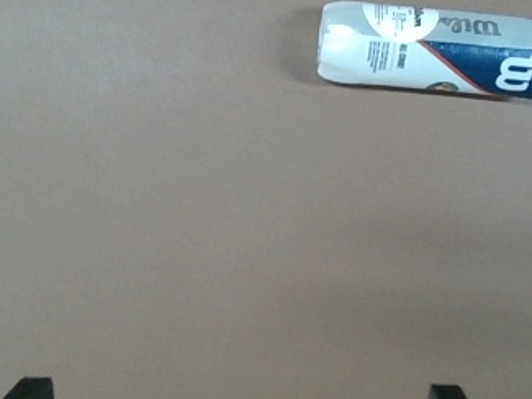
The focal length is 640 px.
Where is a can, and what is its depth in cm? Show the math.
Location: (401, 46)
Endpoints: (435, 91), (442, 10)
Size in the image = sqrt((442 - 435)^2 + (91 - 10)^2) = 81 px
Physical size: about 7.3 cm
Depth = focal length * physical size / size in the image = 640 * 7.3 / 81 = 57.7 cm
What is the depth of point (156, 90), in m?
0.639
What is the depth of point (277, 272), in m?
0.657
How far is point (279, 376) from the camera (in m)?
0.668
